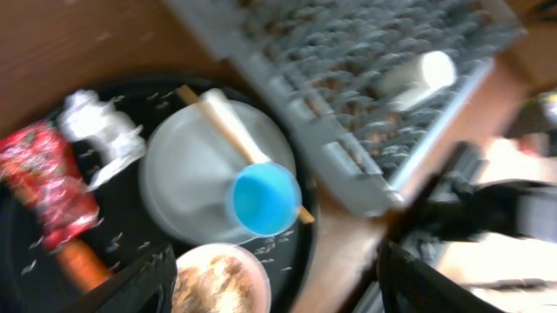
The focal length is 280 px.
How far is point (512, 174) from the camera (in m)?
0.590
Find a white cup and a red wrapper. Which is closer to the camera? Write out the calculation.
White cup: pixel (426, 74), depth: about 40.3 cm
Red wrapper: pixel (39, 172), depth: about 29.4 cm
Compare the depths: 29.4 < 40.3
Closer to the camera: red wrapper
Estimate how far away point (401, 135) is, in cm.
47.5
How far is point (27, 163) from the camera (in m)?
0.289
